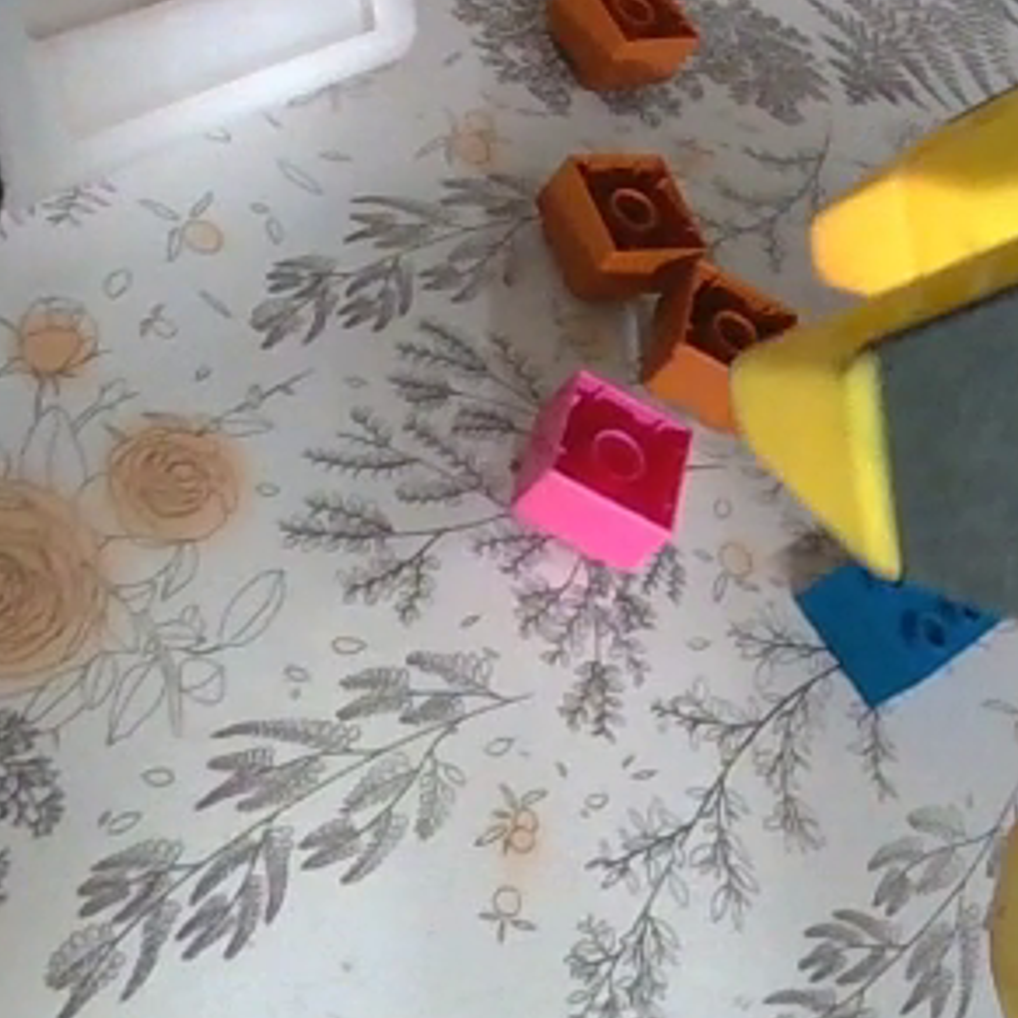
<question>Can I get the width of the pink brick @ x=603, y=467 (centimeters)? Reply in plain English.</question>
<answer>The pink brick @ x=603, y=467 has a width of 3.5 cm.</answer>
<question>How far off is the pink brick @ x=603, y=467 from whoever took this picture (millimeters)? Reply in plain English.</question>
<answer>In this image, the depth of the pink brick @ x=603, y=467 is roughly 299 mm.</answer>
